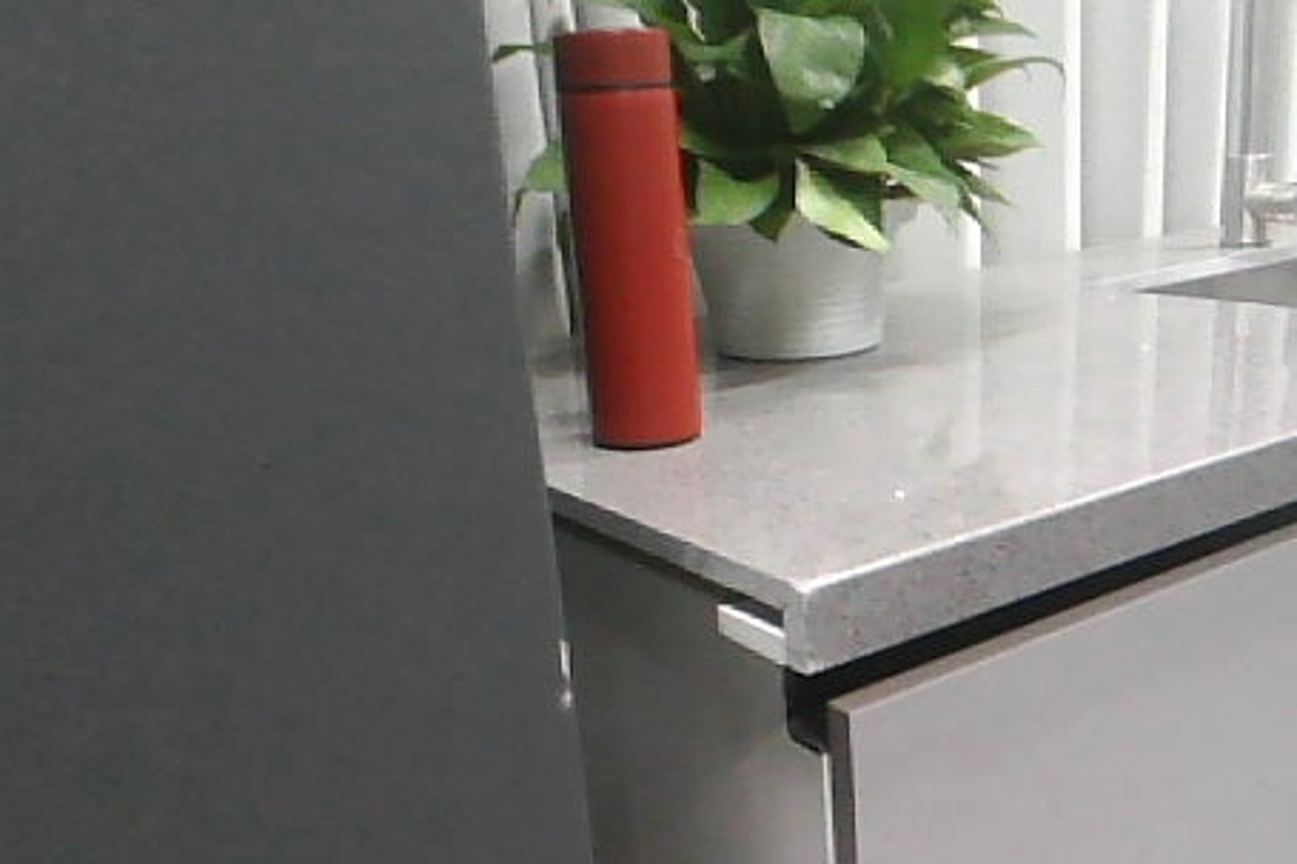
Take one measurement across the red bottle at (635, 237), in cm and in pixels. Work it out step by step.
Real size ≈ 6.9 cm
Endpoints: (573, 243), (687, 233)
Apparent size = √((687 − 573)² + (243 − 233)²) = 114 px
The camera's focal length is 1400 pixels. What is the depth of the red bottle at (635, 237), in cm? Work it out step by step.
Distance from the camera = focal length × real size / apparent size = 1400 × 6.9 / 114 = 84.7 cm
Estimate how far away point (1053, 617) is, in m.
0.75
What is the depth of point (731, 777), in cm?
76.0
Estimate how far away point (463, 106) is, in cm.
40.9
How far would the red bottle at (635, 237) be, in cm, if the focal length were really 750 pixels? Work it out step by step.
Distance from the camera = focal length × real size / apparent size = 750 × 6.9 / 114 = 45.4 cm
